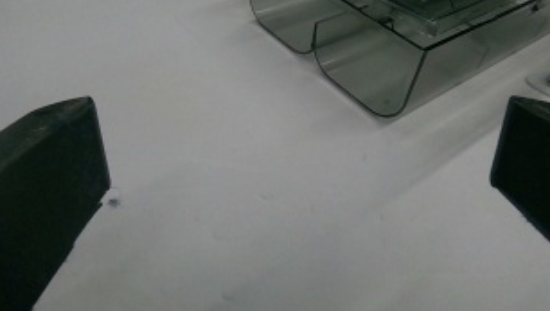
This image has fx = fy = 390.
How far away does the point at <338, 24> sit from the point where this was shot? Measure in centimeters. 17.8 centimeters.
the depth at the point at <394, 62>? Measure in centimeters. 16.2 centimeters.
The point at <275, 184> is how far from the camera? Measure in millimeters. 158 millimeters.
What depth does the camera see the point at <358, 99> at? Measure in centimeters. 19.4 centimeters.
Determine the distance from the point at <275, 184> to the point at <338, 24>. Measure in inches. 3.2 inches.
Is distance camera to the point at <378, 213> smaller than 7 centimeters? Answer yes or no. No.
